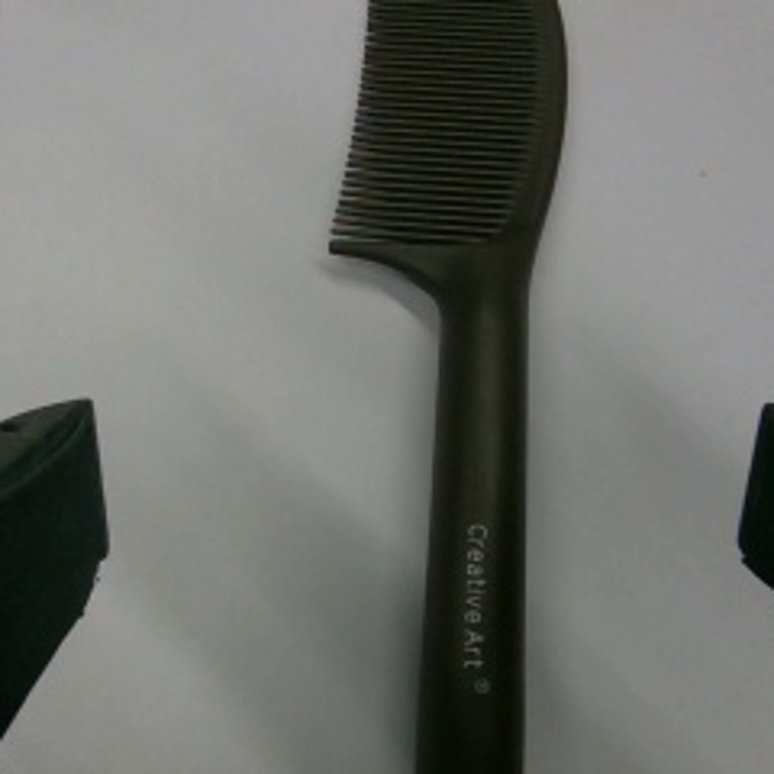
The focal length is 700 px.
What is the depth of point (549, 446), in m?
0.155
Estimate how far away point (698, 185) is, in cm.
17.6
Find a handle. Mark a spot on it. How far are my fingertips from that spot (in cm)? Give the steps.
Where the fingertips would meet: at (418, 426), depth ≈ 11.2 cm
Handle: at (475, 565), depth ≈ 12.8 cm
Forward = object depth - fingertip depth = 12.8 - 11.2 = 1.6 cm
Right of the fingertips ≈ 1.2 cm
Down from the fingertips ≈ 2.6 cm
Straight-line distance = √(forward² + right² + down²) = √(1.6² + 1.2² + 2.6²) = 3.3 cm
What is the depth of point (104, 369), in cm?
15.3
